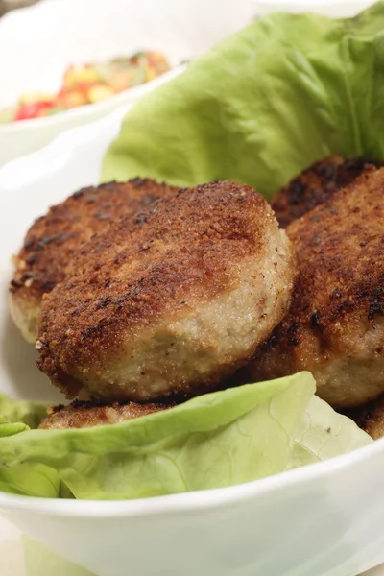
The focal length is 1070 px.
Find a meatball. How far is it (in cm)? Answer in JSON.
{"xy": [169, 299], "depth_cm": 26.0}
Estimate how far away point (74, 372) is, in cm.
26.9
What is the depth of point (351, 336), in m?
0.264
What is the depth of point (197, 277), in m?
0.262
